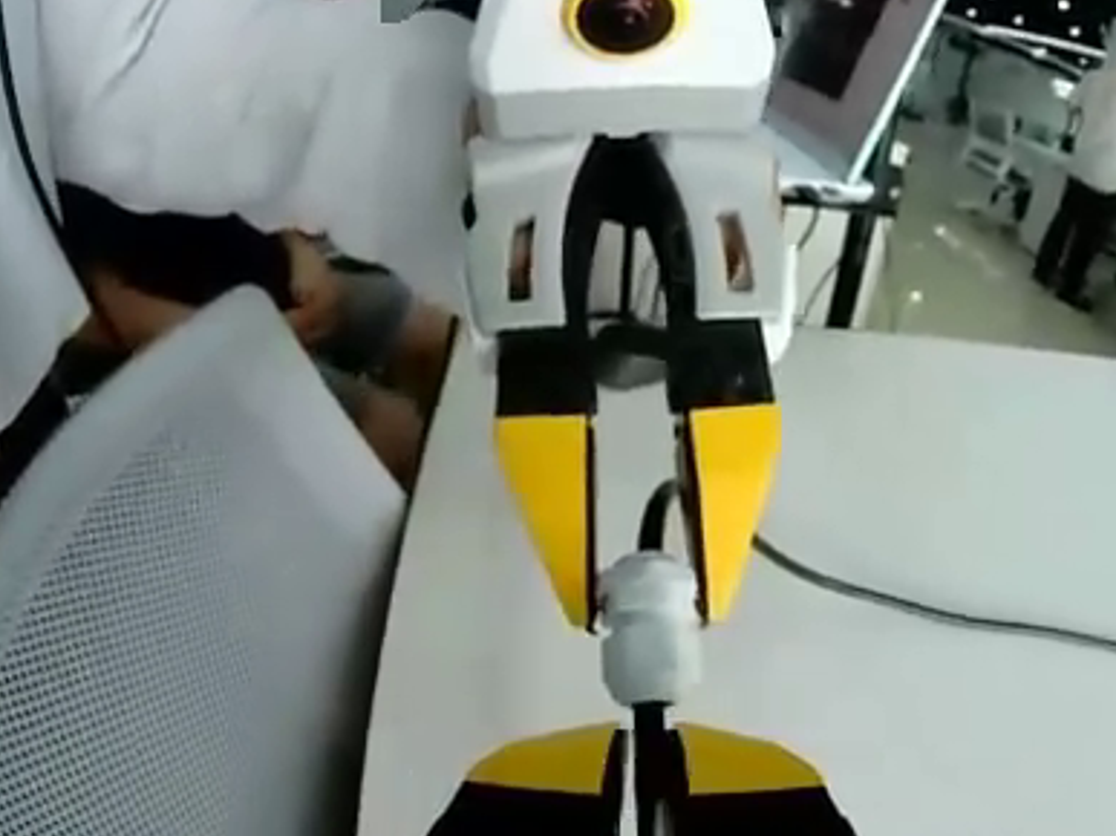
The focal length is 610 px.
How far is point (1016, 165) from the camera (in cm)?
307.0
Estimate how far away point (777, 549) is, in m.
0.354
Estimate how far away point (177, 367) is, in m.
0.224
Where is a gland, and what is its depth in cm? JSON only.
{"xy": [647, 612], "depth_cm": 12.4}
